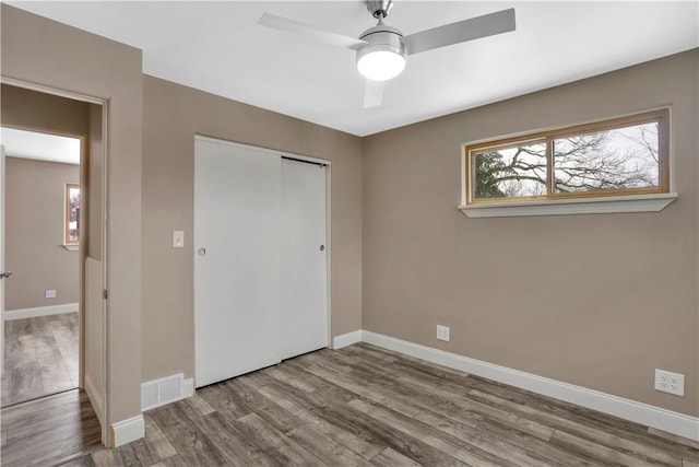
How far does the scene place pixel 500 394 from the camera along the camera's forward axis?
2641mm

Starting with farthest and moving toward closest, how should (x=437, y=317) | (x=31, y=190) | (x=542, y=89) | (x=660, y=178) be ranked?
1. (x=31, y=190)
2. (x=437, y=317)
3. (x=542, y=89)
4. (x=660, y=178)

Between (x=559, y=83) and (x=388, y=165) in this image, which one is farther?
(x=388, y=165)

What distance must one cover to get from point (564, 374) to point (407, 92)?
8.06 feet

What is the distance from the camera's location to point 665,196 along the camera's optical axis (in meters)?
2.07

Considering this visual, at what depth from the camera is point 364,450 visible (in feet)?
6.49

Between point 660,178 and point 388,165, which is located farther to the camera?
point 388,165

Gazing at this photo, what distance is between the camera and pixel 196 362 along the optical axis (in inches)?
105

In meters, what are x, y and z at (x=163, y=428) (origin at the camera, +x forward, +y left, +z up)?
(2.16, 1.19, -1.25)

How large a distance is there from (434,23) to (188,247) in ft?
7.31

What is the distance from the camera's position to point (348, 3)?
162 centimetres

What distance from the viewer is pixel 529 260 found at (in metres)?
2.71

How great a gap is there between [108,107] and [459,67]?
2.19 metres

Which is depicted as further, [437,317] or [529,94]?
[437,317]

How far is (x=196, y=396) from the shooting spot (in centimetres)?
258

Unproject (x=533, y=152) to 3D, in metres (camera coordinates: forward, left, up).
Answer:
(2.77, -1.51, 0.66)

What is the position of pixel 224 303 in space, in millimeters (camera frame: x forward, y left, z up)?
(2834, 1050, -587)

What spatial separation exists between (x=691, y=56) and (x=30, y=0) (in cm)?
365

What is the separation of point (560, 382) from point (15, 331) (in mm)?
5935

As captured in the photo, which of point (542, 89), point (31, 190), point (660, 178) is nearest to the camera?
point (660, 178)

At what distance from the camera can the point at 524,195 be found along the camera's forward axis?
2.80m

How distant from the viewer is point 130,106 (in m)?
2.02

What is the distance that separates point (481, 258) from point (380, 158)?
1.57 metres
